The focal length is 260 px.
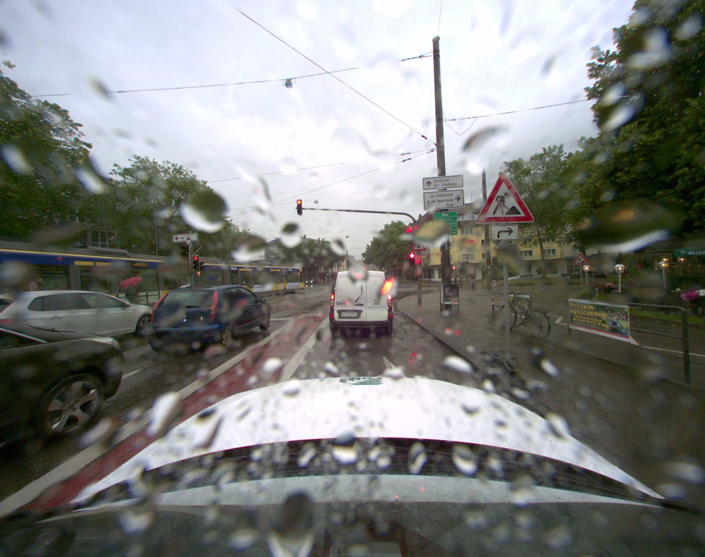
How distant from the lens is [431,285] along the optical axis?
11.8 meters

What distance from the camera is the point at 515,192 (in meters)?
3.83

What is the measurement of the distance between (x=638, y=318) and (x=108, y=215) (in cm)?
4971

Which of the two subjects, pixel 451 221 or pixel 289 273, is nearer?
pixel 451 221

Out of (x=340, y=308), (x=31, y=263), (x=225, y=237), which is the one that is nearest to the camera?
(x=340, y=308)

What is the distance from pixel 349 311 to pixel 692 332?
10492mm

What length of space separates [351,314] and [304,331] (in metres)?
1.34

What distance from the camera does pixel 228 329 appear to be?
5.90 meters

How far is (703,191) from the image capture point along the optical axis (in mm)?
11140

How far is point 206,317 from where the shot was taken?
5.57 meters

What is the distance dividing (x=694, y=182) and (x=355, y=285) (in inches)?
634

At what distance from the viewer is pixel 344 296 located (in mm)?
6991

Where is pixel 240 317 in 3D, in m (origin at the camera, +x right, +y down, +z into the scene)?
(-2.86, 0.99, 6.43)

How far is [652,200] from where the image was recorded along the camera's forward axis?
15.0 meters

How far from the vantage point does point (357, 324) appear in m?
6.88

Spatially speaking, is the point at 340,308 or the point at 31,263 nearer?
the point at 340,308

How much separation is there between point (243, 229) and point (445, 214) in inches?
3006

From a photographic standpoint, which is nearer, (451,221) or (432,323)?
(432,323)

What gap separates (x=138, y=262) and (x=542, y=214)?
1592 inches

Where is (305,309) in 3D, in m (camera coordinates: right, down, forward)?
(-1.36, 0.85, 6.92)

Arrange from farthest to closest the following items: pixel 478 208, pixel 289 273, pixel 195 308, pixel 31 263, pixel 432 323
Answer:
pixel 289 273, pixel 31 263, pixel 432 323, pixel 195 308, pixel 478 208

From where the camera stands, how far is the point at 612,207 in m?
15.2

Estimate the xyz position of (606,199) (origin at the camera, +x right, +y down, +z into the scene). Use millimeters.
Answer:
(14403, -4394, 15244)
